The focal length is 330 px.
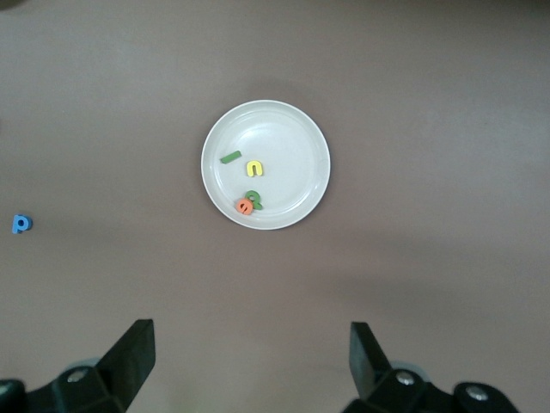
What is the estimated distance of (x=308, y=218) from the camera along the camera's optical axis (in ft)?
1.802

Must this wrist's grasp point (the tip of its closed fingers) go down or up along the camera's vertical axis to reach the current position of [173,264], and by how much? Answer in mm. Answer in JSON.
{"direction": "down", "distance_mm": 37}

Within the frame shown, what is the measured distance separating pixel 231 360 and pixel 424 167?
0.471 m

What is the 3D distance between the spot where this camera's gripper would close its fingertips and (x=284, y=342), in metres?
0.463

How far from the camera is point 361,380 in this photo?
128 mm

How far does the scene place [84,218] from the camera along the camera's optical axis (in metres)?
0.558

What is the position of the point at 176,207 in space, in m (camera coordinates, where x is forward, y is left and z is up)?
(0.551, 0.167, 0.000)

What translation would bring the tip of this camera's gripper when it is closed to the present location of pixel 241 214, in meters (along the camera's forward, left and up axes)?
(0.374, 0.046, 0.049)

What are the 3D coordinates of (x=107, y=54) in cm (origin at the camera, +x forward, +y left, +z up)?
(50.7, 26.1, 23.6)

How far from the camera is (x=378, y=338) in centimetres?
58.3

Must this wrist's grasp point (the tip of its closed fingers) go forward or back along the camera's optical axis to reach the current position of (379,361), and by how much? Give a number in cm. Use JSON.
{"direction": "back", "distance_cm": 4.9}

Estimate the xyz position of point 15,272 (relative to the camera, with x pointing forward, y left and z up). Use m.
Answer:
(0.579, 0.461, -0.113)

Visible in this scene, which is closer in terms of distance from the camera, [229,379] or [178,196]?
[178,196]

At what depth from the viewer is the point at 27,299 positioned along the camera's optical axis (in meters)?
0.588

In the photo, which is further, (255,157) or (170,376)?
(170,376)

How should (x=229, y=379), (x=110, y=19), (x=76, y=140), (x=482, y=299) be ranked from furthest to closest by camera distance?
(x=229, y=379)
(x=482, y=299)
(x=76, y=140)
(x=110, y=19)

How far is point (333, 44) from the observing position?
0.498m

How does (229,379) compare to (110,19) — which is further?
(229,379)

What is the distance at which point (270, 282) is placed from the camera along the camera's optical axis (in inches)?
22.48

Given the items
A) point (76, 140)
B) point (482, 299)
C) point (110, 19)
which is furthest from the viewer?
point (482, 299)

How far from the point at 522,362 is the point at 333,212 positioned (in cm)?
43.6

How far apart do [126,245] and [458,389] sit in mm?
561

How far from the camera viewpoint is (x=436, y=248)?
0.553 m

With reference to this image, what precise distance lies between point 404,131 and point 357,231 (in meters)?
0.174

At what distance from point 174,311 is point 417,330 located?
1.408ft

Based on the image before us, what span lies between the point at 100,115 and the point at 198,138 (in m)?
0.159

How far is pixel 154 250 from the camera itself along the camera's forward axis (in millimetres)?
566
